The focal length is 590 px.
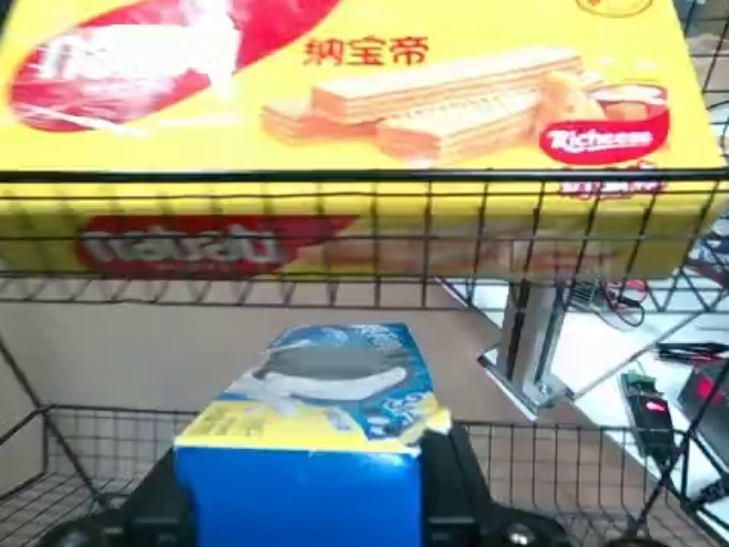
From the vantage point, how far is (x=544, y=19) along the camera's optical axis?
0.17 meters

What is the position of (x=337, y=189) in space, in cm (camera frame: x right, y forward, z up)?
(-0.6, 14.1, 2.0)

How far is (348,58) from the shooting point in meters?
0.17

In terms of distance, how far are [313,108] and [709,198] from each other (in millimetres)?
99

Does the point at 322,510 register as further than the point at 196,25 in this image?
No

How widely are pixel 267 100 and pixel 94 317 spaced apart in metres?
0.59

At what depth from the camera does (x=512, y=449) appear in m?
0.53

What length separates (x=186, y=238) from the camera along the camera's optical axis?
156 millimetres

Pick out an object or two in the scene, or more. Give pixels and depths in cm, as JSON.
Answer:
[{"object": "Oreo cookies", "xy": [311, 532], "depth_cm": 11.2}]

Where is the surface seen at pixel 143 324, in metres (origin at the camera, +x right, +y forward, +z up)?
(-0.248, 0.660, -0.057)

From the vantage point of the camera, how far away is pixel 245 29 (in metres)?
0.17

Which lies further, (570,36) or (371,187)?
(570,36)

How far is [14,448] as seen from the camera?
0.54m

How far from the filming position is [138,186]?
0.471ft

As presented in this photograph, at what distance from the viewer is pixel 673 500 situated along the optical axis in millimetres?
489

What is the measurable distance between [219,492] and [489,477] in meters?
0.44

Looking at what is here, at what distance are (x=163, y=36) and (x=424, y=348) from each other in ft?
1.61

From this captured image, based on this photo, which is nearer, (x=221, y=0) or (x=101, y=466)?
(x=221, y=0)
